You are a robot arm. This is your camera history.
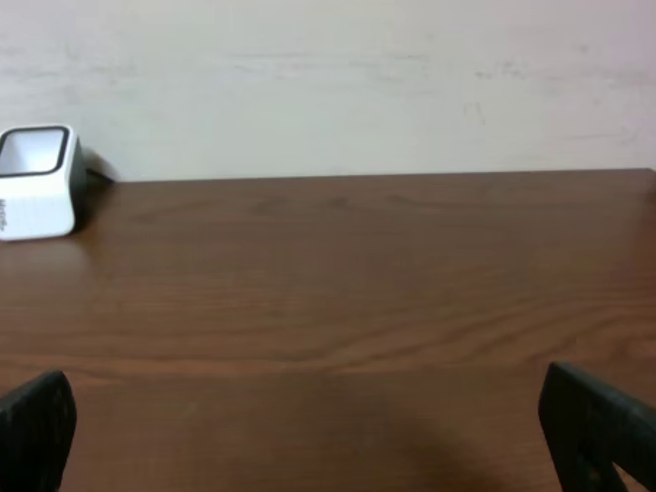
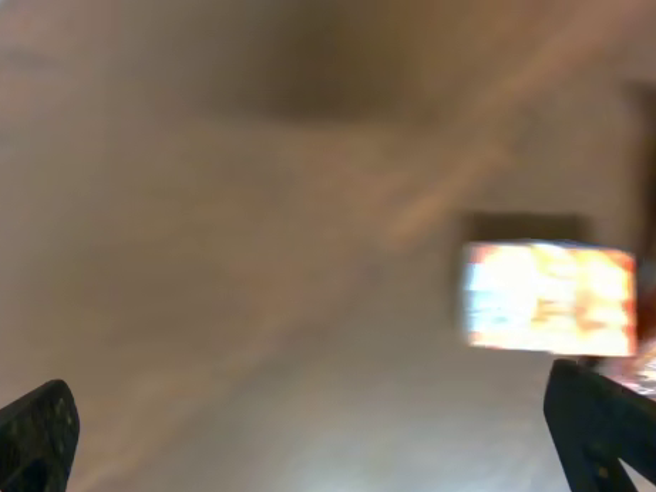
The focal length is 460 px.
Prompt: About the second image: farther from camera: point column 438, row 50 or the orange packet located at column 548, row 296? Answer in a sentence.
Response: Point column 438, row 50 sits farther back.

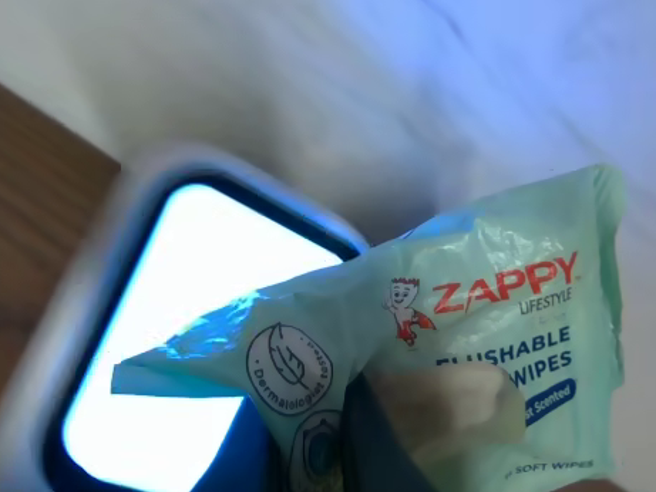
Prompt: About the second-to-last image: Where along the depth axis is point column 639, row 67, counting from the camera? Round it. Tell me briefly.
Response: Maybe 27 cm.

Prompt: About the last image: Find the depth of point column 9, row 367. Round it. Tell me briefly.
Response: 14 cm from the camera.

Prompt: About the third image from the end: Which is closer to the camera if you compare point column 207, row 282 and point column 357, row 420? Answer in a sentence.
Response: Point column 357, row 420 is nearer.

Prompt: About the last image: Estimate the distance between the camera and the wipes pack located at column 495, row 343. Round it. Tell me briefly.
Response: Close to 10 cm.

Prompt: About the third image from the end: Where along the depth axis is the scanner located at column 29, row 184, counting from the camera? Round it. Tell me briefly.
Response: Estimated at 43 cm.

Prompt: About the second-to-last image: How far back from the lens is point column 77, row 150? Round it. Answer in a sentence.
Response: The camera is 30 cm from point column 77, row 150.

